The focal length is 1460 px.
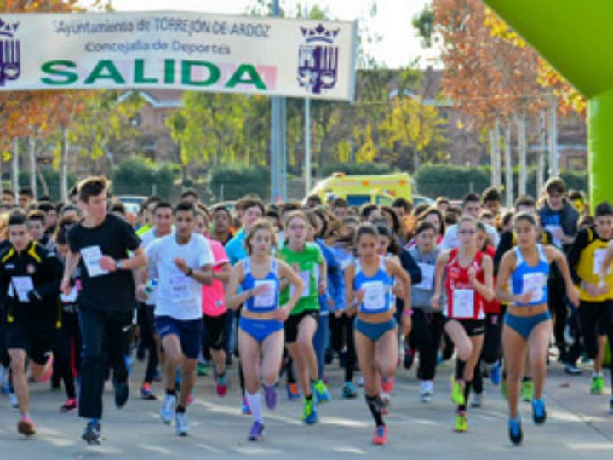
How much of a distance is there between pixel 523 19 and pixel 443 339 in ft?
12.1

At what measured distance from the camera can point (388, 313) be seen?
11.2 m

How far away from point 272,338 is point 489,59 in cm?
4076

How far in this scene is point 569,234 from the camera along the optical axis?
15788 mm

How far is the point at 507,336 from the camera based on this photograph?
1087 cm

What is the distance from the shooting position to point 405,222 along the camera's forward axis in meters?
15.8

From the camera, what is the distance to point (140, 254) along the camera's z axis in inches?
413

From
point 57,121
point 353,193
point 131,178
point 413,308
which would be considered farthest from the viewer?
point 131,178

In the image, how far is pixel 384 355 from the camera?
11142mm

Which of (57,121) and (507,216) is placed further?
(57,121)

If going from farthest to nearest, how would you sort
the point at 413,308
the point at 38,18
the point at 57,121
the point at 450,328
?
the point at 57,121
the point at 38,18
the point at 413,308
the point at 450,328

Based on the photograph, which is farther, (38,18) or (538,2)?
(38,18)

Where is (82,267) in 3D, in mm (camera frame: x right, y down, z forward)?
(-1627, 275, 10559)

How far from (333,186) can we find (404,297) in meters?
18.9

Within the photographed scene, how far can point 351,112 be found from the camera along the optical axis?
6926 centimetres

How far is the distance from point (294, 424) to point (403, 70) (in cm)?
5501

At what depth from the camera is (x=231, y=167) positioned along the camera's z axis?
66992 millimetres

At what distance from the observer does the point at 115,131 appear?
69.8 meters

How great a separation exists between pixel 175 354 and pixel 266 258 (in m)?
0.99

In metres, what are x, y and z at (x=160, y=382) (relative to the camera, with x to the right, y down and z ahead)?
(-1.48, 1.54, 14.76)

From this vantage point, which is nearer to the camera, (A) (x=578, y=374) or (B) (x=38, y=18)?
(A) (x=578, y=374)

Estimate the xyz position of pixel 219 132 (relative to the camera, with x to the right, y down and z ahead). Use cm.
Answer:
(-415, -464, 6924)

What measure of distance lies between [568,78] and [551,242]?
6.49 feet
